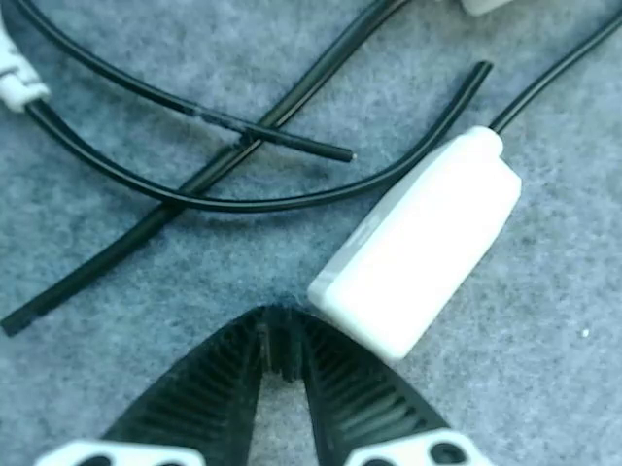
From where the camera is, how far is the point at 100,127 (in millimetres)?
107

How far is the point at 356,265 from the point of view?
0.079m

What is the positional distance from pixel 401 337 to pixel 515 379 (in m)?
0.061

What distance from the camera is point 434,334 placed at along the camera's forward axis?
0.120 m

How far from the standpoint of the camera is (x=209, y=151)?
0.358ft

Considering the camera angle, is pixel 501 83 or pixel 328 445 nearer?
pixel 328 445

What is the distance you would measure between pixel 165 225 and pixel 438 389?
0.085 metres

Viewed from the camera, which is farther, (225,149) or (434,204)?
(225,149)

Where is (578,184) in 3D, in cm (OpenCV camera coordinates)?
(6.8, -1.3, 11.7)

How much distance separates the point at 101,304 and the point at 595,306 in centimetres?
13.1

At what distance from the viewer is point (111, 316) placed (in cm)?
11.2

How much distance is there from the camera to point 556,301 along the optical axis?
0.120 metres

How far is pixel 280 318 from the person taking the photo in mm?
110

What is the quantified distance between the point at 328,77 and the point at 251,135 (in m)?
0.024

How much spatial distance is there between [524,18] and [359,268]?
8.2 cm

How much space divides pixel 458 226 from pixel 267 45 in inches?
2.49

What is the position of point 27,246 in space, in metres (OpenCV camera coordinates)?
(-0.073, 0.003, 0.109)

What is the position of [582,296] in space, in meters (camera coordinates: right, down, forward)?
(0.071, 0.017, 0.120)

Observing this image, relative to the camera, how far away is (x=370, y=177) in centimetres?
11.0

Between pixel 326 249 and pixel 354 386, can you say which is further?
pixel 326 249

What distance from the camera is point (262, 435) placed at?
0.390ft
